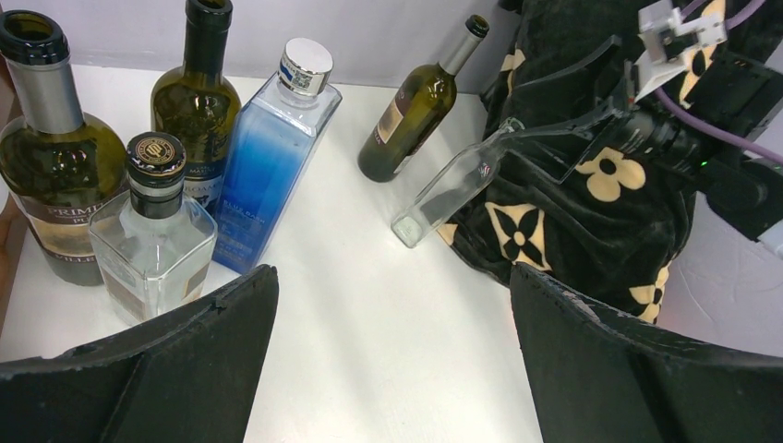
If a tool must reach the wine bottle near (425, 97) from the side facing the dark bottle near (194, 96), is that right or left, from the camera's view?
Left.

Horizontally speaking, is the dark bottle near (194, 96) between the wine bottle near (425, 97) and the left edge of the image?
Yes.

